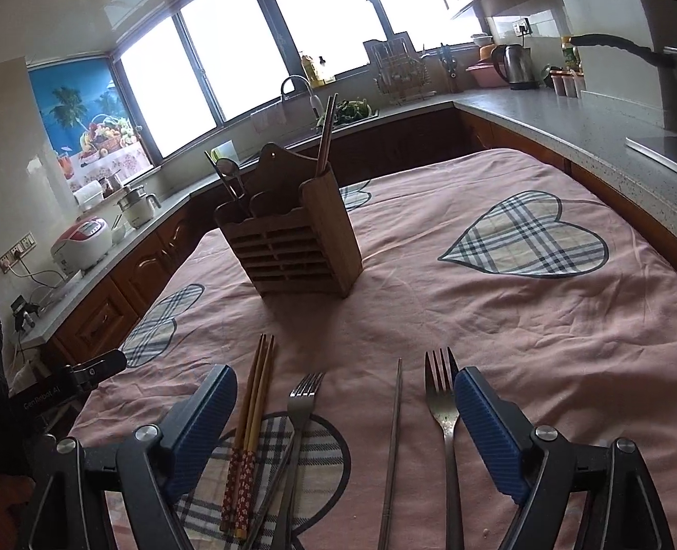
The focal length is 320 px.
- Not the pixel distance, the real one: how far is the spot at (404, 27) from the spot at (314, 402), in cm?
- Going straight from the spot at (404, 27) to the spot at (314, 402) covers 217.8 cm.
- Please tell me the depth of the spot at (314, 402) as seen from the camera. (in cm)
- In this image, the depth of the spot at (314, 402) is roughly 24.8 cm.
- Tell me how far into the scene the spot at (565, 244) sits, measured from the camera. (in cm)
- The spot at (565, 244) has a depth from the camera of 27.7 cm.
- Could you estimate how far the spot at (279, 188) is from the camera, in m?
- The camera sees the spot at (279, 188) at a depth of 0.371 m.
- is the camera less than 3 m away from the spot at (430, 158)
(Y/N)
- Y
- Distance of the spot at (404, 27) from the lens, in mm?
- The z-distance from the camera to the spot at (404, 27) is 1538 mm.
